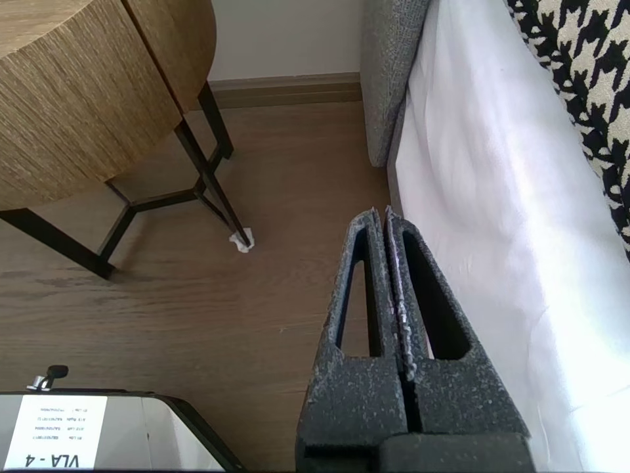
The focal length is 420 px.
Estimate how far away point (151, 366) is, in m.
0.780
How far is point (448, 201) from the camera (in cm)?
37.3
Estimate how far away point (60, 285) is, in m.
0.841
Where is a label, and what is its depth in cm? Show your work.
Location: (55, 441)
Edges: (14, 432), (100, 432)
Apparent size = 100 − 14 = 86 px
Real size ≈ 10.2 cm
Distance = focal length × real size / apparent size = 420 × 10.2 / 86 = 49.8 cm
